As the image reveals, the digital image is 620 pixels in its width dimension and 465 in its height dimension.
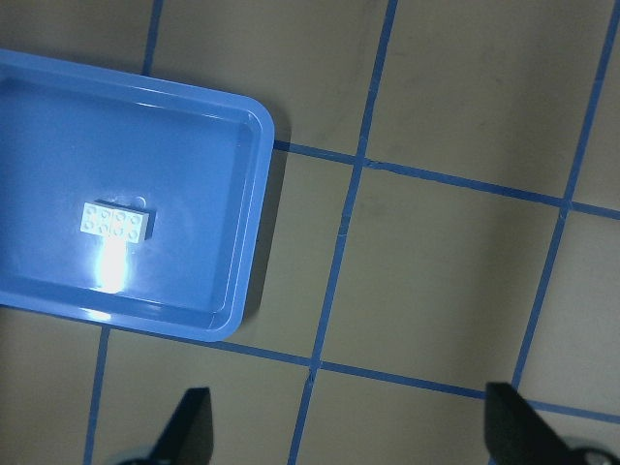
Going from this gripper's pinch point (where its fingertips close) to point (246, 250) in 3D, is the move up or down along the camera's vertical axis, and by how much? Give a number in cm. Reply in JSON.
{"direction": "up", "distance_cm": 3.8}

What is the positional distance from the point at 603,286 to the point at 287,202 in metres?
0.38

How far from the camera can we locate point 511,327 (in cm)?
52.8

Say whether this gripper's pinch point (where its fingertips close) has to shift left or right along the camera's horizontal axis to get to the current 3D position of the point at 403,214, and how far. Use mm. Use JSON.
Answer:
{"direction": "right", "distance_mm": 91}

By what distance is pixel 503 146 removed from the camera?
49.9 cm

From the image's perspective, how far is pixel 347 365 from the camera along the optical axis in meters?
0.53

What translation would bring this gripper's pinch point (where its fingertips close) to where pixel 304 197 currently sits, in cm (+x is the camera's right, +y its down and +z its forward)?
(-2.0, -9.7, 34.6)

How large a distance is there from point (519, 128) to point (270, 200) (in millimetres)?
286

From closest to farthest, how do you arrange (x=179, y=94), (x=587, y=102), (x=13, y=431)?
(x=179, y=94) < (x=587, y=102) < (x=13, y=431)

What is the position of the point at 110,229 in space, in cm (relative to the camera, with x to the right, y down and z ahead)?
(-21.8, -0.4, 48.8)

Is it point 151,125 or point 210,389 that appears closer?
point 151,125

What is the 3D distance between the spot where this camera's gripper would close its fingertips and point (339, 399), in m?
0.41

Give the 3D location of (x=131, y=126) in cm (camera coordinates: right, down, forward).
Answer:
(-19.9, -11.7, 49.5)

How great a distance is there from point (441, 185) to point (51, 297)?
1.479ft

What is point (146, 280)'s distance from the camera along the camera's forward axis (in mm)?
518

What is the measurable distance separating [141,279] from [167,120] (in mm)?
182

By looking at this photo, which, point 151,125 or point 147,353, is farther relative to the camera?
point 147,353

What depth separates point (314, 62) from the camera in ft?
1.60

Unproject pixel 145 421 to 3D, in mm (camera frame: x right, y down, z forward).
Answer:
(-200, 228, 543)

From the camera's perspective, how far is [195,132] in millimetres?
496

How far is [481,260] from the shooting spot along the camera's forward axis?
1.694 feet

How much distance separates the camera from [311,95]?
1.612 feet

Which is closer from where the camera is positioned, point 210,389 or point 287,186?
point 287,186

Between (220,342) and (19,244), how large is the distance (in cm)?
25.4

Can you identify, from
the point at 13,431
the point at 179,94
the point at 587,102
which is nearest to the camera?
the point at 179,94

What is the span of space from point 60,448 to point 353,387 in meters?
0.36

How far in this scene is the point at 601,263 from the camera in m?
0.52
